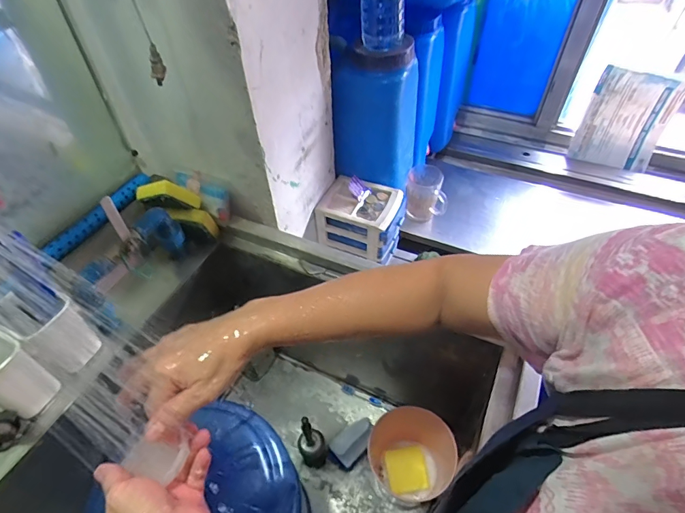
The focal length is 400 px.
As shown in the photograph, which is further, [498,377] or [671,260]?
[498,377]

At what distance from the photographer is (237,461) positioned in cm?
49.5

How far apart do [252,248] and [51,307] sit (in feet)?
1.00

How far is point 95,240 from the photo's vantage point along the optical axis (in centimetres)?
66.3

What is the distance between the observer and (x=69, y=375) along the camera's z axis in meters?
0.56

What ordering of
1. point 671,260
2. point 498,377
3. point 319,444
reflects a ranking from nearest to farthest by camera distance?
point 671,260 < point 498,377 < point 319,444

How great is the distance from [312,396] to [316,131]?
1.936ft

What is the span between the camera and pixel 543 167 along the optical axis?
1.26 meters

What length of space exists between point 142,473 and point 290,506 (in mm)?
227

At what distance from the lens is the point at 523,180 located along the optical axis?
1194 mm

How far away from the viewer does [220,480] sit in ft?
1.54

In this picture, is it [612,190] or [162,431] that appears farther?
[612,190]

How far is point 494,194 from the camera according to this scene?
1.15 meters

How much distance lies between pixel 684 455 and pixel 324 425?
776 millimetres

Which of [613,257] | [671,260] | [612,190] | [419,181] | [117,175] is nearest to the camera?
[671,260]

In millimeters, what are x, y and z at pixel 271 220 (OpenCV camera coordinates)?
(-132, -66, 744)

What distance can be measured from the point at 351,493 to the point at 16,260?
70.1 centimetres

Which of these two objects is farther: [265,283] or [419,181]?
[419,181]

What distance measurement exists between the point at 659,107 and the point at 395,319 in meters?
1.29

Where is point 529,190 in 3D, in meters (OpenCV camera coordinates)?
(0.539, -0.191, 1.160)

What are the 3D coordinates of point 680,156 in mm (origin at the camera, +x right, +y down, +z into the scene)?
(1069, -318, 1272)

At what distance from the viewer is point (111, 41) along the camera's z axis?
1.953ft

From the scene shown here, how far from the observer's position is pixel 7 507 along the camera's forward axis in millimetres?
771
